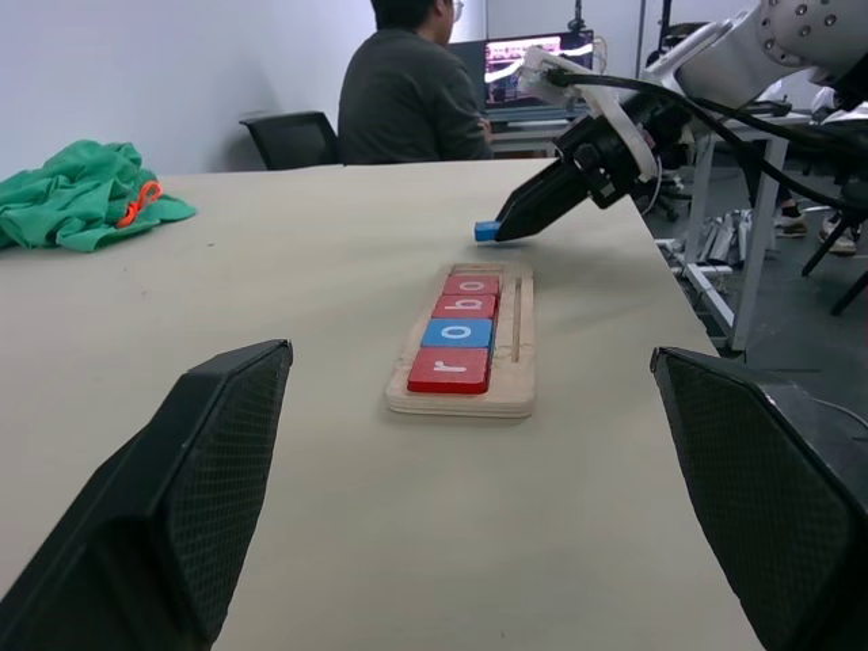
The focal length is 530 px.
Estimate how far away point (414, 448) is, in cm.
19.8
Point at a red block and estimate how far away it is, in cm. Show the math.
Location: (441, 369)
Opposite edges: (411, 371), (488, 371)
Size in pixels = 488 − 411 = 77 px
True size ≈ 3.2 cm
Depth = focal length × true size ÷ size in pixels = 530 × 3.2 ÷ 77 = 22.0 cm
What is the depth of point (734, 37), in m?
0.298
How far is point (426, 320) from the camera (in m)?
0.280
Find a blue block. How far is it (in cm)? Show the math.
Location: (448, 332)
Opposite edges: (425, 333), (491, 333)
Size in pixels = 491 − 425 = 66 px
True size ≈ 3.1 cm
Depth = focal length × true size ÷ size in pixels = 530 × 3.1 ÷ 66 = 24.9 cm
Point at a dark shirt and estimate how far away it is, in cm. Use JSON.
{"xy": [408, 102], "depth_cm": 103.0}
